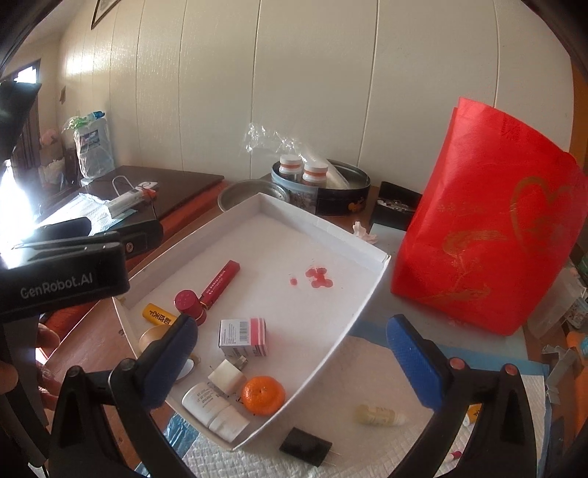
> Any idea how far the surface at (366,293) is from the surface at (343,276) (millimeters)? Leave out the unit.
41
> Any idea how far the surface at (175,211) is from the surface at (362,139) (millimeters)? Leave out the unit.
615
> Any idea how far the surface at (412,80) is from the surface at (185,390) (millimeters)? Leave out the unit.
805
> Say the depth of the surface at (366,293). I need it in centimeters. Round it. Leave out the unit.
29
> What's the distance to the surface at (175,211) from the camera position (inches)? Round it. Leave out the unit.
25
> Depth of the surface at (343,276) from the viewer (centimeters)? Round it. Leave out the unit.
31
